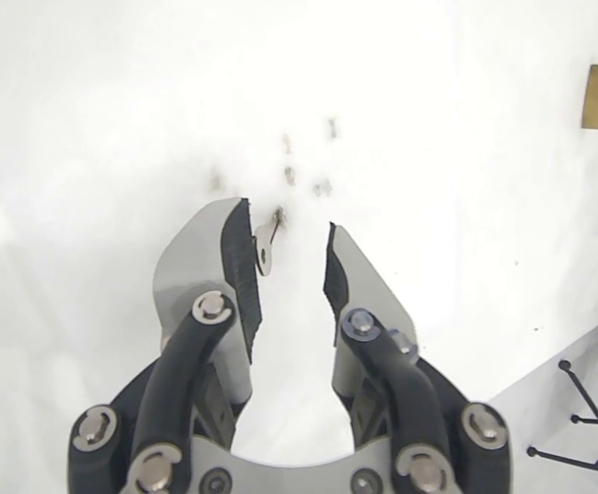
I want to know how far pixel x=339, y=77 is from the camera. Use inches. About 5.9 inches.
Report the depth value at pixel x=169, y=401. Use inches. 2.8 inches, roughly.
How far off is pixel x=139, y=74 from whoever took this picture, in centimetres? 11.6 centimetres.
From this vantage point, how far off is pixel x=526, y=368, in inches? I'd say 13.2 inches.
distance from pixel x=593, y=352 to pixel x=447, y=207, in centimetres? Around 262.3 centimetres, point to point.
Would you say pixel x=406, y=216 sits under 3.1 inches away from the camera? no
